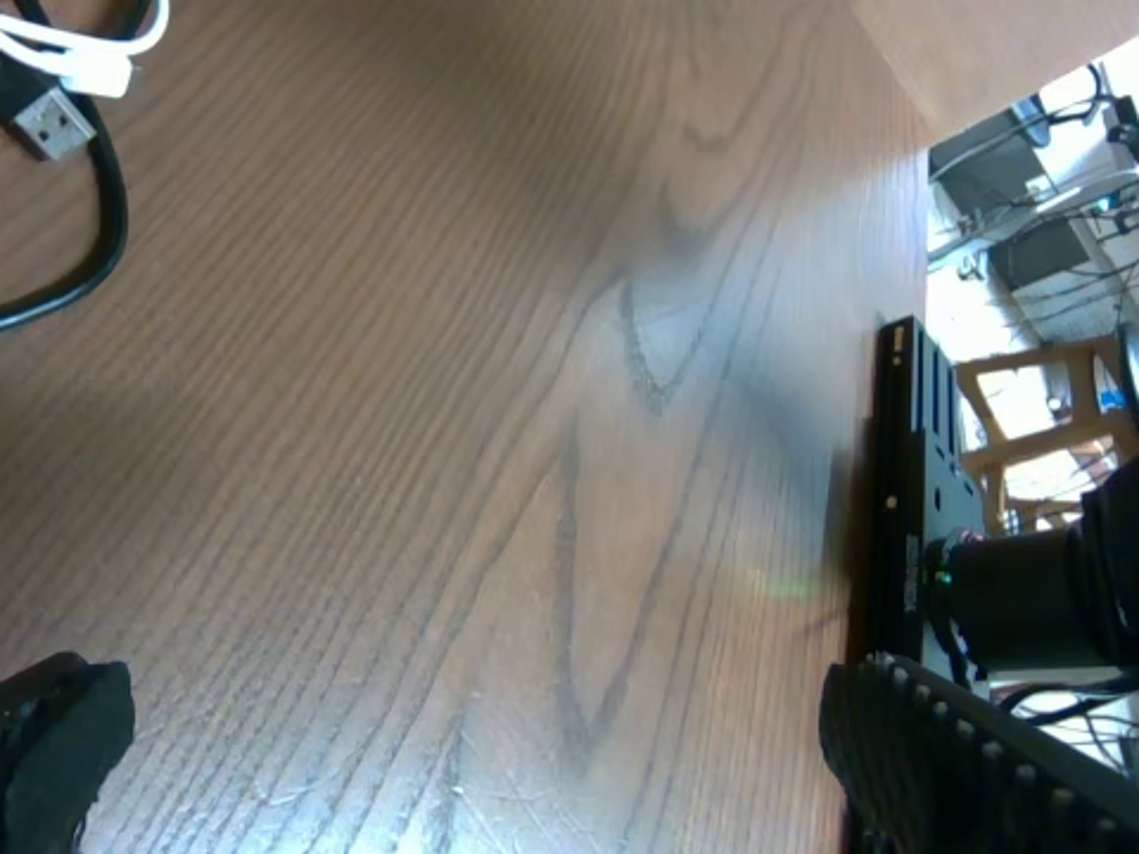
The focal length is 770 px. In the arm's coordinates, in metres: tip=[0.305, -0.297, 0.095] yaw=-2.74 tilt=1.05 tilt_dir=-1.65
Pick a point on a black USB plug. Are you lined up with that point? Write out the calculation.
Black USB plug: at (27, 98)
Going straight down, the gripper lands at: (184, 730)
Gap right in the picture: about -0.063 m
Gap up in the picture: about 0.135 m
Picture right, in the arm's axes = (cos(yaw), sin(yaw)) = (cos(-2.74), sin(-2.74)) = (-0.920, -0.391)
Picture up, in the arm's axes = (-sin(yaw), cos(yaw)) = (0.391, -0.920)
Move = gap right * picture right + gap up * picture up = -0.063 * (-0.920, -0.391) + 0.135 * (0.391, -0.920) = (0.111, -0.100) m
Target = tip + move = (0.305, -0.297) + (0.111, -0.100) = (0.416, -0.397) m
Length of the move = sqrt(0.111^2 + (-0.100)^2) = 0.149 m
Lined up (within 0.02 m)? 0.149 >= 0.02, so no
